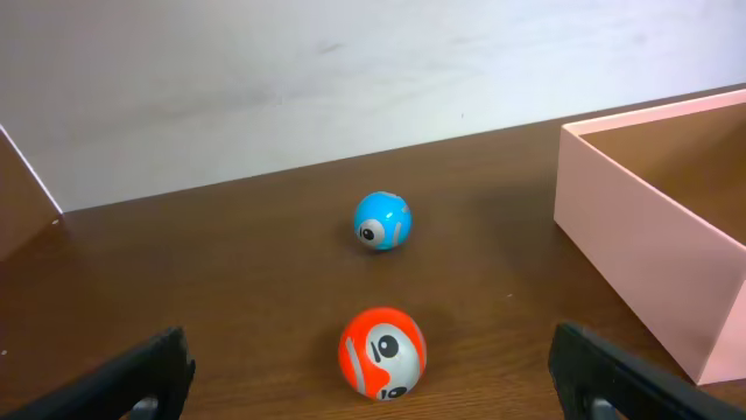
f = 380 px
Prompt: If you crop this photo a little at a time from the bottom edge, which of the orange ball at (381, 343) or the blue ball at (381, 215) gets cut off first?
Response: the orange ball

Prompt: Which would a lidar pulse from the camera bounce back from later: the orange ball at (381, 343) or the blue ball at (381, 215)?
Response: the blue ball

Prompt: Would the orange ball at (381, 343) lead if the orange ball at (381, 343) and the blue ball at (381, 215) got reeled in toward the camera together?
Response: yes

